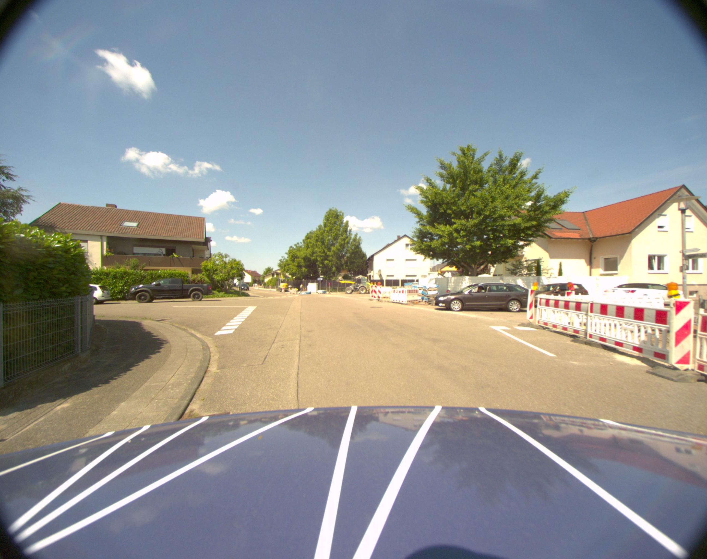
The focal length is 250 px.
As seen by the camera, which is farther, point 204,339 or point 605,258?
point 605,258

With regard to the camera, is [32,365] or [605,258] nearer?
[32,365]

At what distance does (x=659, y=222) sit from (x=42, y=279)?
3194cm

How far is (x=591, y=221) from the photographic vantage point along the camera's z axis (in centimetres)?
2279

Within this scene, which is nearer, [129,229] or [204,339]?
[204,339]

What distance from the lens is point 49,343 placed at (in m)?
3.96

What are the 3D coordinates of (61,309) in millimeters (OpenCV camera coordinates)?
(-4943, 465, 4187)

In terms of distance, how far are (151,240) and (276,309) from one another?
24.2 m

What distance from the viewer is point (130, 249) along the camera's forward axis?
27.6 m

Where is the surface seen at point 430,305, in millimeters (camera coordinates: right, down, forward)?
(5553, 1717, 18266)

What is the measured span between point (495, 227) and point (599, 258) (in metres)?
12.9

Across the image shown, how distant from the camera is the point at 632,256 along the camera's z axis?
723 inches

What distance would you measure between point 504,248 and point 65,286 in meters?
20.3

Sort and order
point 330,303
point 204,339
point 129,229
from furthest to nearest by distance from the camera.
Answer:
1. point 129,229
2. point 330,303
3. point 204,339

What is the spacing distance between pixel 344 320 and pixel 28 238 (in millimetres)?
8199

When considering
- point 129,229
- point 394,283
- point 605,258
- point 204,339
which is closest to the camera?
point 204,339

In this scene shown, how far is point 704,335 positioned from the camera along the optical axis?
3.76 metres

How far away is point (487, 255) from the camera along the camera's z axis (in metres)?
16.4

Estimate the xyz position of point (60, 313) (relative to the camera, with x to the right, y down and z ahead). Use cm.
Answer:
(-492, 52, 415)

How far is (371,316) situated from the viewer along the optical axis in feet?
36.7

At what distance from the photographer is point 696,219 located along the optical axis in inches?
751

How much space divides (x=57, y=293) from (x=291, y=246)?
50.9m

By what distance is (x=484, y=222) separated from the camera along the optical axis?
14.8 meters
